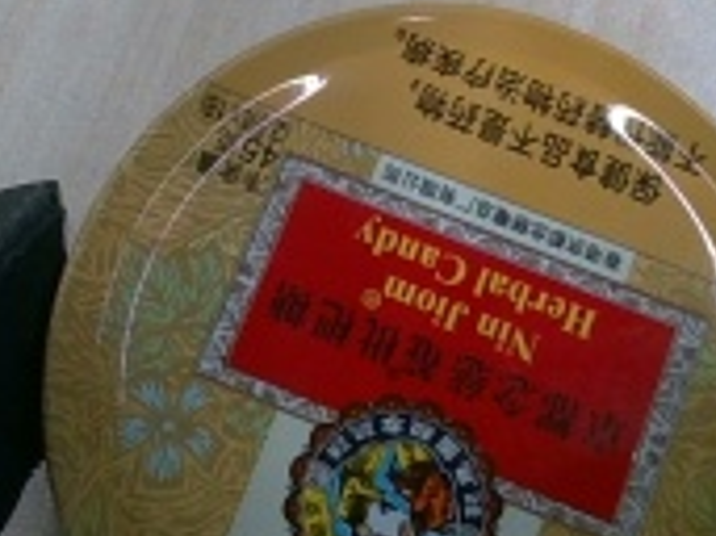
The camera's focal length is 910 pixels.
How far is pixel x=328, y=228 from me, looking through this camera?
about 0.083 m
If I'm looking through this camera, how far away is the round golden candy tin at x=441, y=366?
about 0.082 m
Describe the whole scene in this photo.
A round golden container with a floral pattern rests on a pale surface and appears upside down to the camera. It has a red label with yellow English text and dark Chinese characters, next to an ornate round emblem. A dark object juts in from the left edge.
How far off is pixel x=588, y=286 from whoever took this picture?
about 0.083 m
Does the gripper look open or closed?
Can't tell from this view
